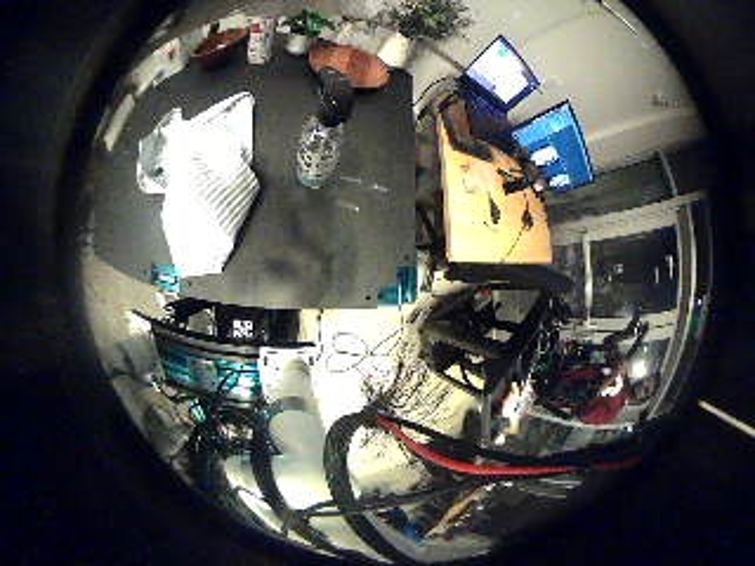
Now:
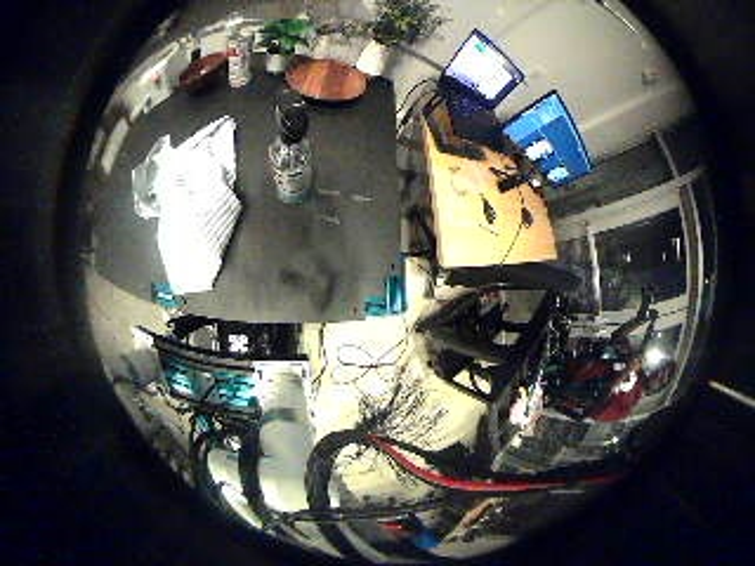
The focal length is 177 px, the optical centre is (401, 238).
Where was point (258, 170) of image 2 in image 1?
[277, 151]
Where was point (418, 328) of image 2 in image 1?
[413, 321]
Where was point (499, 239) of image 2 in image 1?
[501, 238]
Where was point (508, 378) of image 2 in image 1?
[502, 373]
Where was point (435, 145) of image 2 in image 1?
[449, 142]
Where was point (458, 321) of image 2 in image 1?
[454, 316]
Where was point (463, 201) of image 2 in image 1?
[471, 199]
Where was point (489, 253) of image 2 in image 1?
[491, 251]
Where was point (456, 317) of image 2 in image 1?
[452, 311]
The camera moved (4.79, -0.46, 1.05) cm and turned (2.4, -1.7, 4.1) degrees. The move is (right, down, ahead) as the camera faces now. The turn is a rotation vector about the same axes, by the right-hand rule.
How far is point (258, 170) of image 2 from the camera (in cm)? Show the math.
Same point in image 1: (277, 151)
Lens distortion: too large to triangulate
Depth ≈ 30.3 cm
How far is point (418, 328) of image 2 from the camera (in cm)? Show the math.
Same point in image 1: (413, 321)
Lens distortion: small
With the camera's turn undone = (413, 321) rotated by (-2.4, 1.7, -4.1) degrees = (425, 329)
Disparity in x = 425 - 418 = 7 px, too small to triangulate
Depth ≈ 121.4 cm
